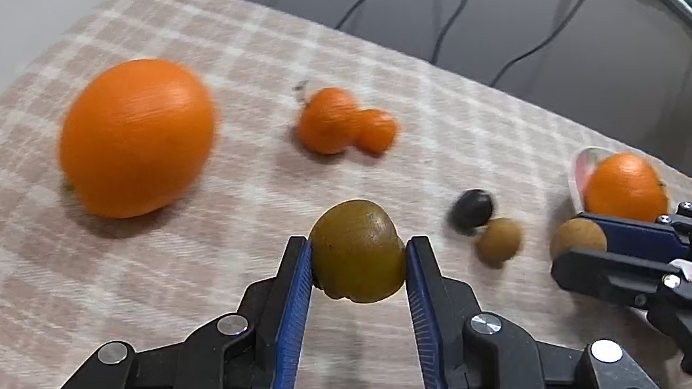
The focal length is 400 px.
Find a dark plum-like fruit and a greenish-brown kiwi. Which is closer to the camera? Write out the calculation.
Dark plum-like fruit: pixel (471, 209), depth ≈ 21.8 cm
Greenish-brown kiwi: pixel (358, 249), depth ≈ 11.4 cm
Compare the depths: 11.4 < 21.8
Closer: greenish-brown kiwi
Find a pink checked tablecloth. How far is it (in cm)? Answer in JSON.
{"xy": [38, 299], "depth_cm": 11.2}
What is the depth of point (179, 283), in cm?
14.6
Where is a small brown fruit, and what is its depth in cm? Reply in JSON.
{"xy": [498, 239], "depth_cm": 20.7}
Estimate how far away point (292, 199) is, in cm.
20.1
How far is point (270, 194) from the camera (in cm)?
19.7
